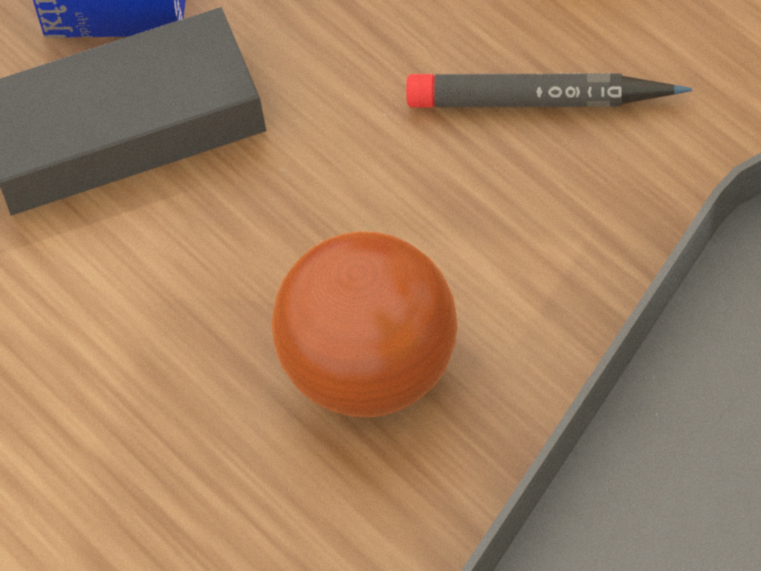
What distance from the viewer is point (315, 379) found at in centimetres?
71.5

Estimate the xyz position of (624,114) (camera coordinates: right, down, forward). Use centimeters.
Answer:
(8.2, -5.7, 80.5)

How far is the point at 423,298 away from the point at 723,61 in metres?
0.166

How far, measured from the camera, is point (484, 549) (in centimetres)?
69.4

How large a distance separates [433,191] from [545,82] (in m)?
0.053

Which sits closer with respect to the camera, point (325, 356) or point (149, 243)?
point (325, 356)

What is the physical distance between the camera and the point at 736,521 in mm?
714

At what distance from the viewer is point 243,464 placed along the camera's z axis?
742mm

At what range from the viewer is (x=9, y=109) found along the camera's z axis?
80.1 centimetres

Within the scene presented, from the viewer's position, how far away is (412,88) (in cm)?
80.5

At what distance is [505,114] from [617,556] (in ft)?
0.565

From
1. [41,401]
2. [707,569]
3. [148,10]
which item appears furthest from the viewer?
[148,10]

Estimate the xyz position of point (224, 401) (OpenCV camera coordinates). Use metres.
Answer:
(-0.049, 0.037, 0.755)

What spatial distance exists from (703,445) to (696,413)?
0.012 metres

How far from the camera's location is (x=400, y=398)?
719 millimetres

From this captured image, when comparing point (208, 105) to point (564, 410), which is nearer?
point (564, 410)

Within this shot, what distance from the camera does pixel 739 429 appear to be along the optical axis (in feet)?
2.399
